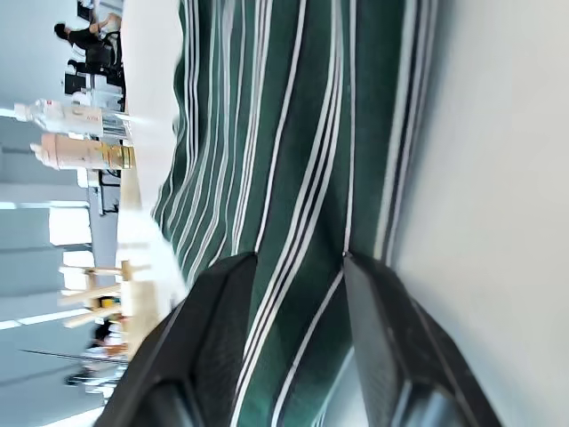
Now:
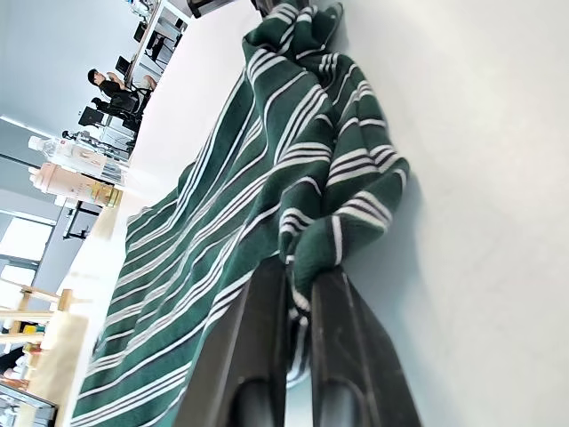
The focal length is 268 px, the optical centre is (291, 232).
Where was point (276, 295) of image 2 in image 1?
on the gripper
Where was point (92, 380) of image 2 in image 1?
hidden
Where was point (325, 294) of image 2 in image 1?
on the gripper
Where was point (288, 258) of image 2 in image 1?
moved
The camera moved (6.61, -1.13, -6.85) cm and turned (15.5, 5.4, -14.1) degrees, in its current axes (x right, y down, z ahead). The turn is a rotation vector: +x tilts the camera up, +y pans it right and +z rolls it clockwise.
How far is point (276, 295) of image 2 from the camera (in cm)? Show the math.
In image 1: it moves with the camera, so can't triangulate
Depth by eye ≈ 6.8 cm
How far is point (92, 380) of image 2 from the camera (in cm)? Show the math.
In image 1: hidden, so can't triangulate
Depth by eye ≈ 22.5 cm
